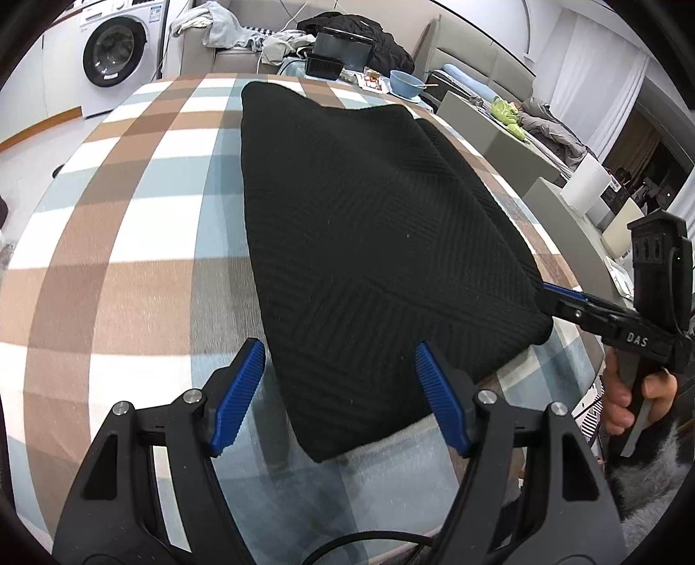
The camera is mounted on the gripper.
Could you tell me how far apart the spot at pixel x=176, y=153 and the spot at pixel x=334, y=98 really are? 396 millimetres
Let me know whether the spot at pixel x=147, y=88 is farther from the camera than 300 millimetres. yes
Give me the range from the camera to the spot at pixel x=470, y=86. 2284 millimetres
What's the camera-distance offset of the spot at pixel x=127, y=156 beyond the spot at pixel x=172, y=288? 64 millimetres
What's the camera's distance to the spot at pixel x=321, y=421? 117 millimetres
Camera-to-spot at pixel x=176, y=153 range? 244 millimetres
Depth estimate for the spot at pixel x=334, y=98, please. 500 millimetres
